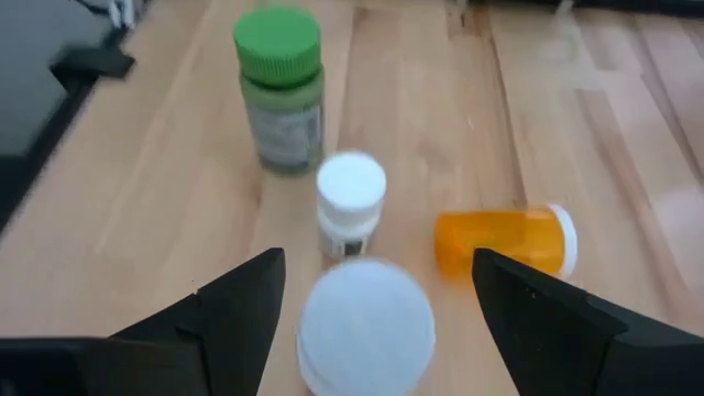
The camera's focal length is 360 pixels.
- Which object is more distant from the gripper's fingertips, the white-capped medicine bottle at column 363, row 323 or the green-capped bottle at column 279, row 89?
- the green-capped bottle
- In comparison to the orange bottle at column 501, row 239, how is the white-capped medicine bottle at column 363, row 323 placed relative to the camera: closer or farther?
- closer
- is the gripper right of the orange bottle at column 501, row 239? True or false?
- false
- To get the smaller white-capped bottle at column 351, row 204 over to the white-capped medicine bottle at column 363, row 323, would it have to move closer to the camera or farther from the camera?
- closer
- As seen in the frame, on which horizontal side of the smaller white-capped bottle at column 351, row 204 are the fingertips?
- right
